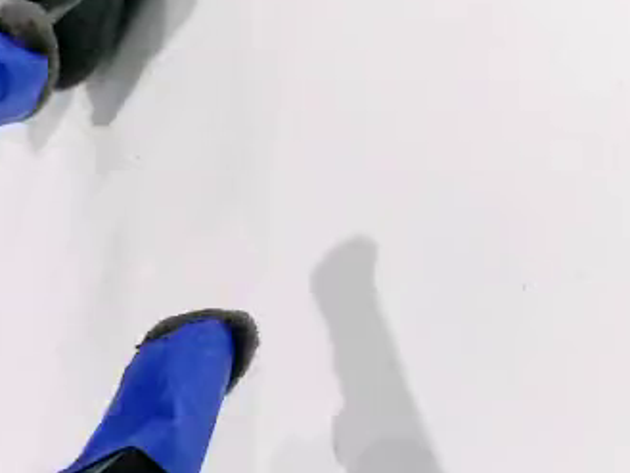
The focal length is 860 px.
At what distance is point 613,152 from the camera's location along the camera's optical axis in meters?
0.120

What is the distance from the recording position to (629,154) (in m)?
0.118

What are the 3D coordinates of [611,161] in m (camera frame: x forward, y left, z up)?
(0.120, -0.041, 0.010)

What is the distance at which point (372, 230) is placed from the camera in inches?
6.06

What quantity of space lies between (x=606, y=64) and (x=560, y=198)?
20 millimetres

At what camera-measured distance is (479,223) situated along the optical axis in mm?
136

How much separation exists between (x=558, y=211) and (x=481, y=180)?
1.6cm

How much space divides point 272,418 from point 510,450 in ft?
0.176

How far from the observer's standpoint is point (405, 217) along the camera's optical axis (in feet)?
0.487

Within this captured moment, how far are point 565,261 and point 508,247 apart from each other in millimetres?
10

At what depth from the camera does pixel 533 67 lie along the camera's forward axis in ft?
0.441

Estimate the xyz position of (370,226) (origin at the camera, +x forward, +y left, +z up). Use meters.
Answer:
(0.154, -0.010, 0.002)

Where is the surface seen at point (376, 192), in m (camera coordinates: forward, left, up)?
(0.155, -0.011, 0.008)

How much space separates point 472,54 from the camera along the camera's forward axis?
0.476ft

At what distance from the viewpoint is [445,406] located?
133 millimetres

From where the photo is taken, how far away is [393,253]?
0.487 feet
